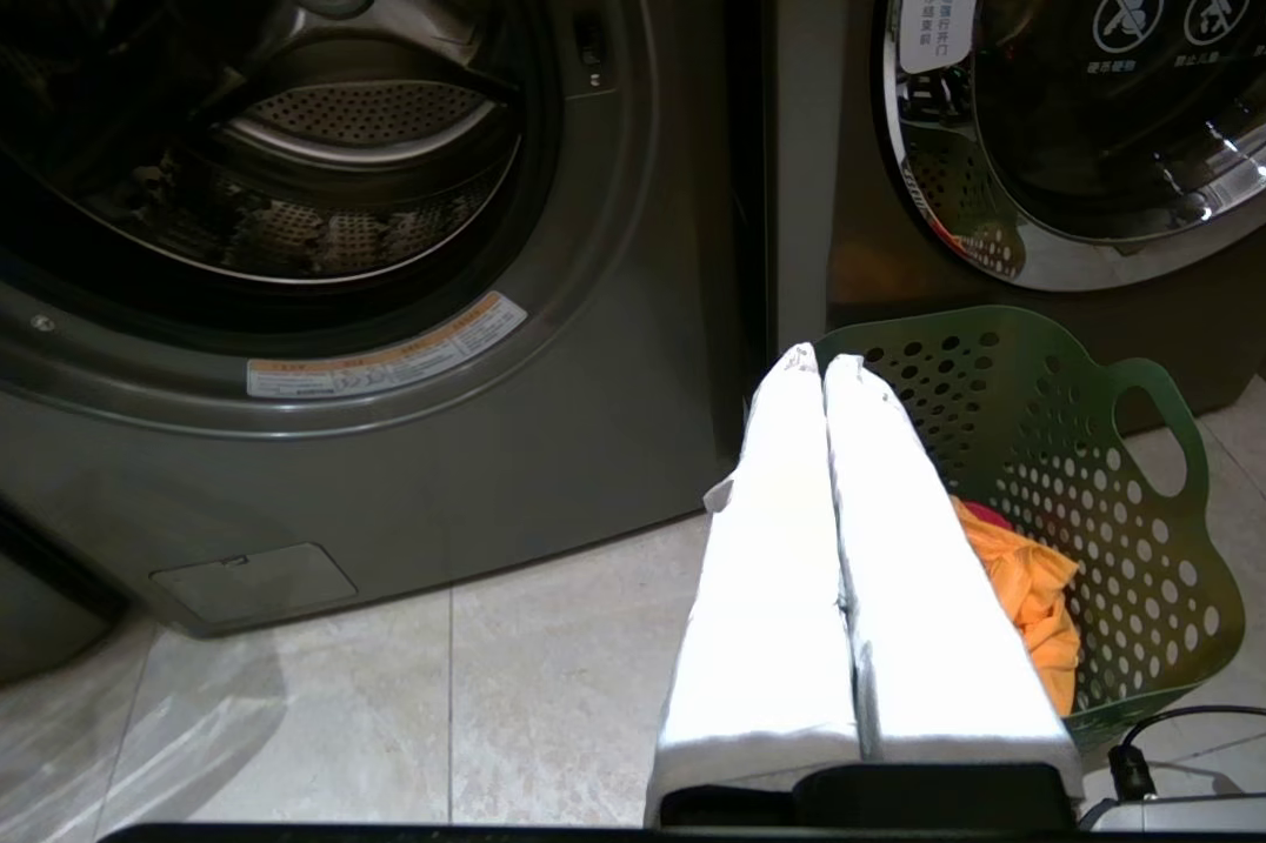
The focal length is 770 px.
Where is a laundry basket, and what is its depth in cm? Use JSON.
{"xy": [1010, 395], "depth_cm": 81.4}
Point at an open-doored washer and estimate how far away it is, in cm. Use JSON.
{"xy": [371, 368], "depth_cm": 68.5}
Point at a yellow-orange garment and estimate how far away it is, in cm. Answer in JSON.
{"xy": [1030, 571], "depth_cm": 73.3}
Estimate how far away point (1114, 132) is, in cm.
65.8
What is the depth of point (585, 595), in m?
0.91
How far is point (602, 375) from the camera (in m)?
0.74
